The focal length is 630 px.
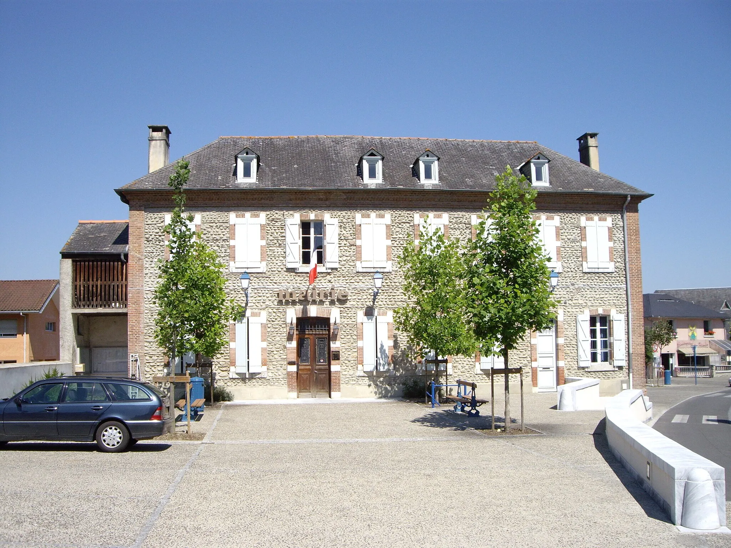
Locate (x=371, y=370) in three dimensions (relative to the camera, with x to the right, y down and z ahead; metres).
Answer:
(0.17, 2.89, 18.78)

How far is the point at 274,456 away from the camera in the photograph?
389 inches

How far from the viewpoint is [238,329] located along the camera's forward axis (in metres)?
18.5

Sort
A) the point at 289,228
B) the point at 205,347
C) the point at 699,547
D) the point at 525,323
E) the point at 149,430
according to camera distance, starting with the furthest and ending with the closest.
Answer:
the point at 289,228 > the point at 205,347 > the point at 525,323 > the point at 149,430 > the point at 699,547

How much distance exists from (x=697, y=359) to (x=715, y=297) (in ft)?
55.6

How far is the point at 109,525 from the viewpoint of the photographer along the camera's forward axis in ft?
20.0

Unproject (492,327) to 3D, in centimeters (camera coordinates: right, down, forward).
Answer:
(246, 104, 1213)

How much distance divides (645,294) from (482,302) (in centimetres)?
4597

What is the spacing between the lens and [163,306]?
13516 millimetres

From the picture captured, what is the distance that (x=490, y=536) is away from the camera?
19.4 feet

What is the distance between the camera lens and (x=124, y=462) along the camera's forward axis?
9211 mm

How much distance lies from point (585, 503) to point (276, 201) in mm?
13938

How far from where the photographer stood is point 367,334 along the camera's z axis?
1881 cm

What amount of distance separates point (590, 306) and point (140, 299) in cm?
1406

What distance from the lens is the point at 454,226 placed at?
64.5 ft

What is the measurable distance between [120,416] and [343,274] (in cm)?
973

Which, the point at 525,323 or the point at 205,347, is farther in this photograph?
the point at 205,347

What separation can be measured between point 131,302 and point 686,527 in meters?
16.0

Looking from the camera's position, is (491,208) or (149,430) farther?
(491,208)

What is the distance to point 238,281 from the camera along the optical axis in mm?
18734

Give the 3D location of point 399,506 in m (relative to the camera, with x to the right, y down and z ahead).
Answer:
(0.37, 2.54, 6.87)

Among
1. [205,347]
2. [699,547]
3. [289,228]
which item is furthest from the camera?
[289,228]

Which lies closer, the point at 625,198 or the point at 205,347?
the point at 205,347
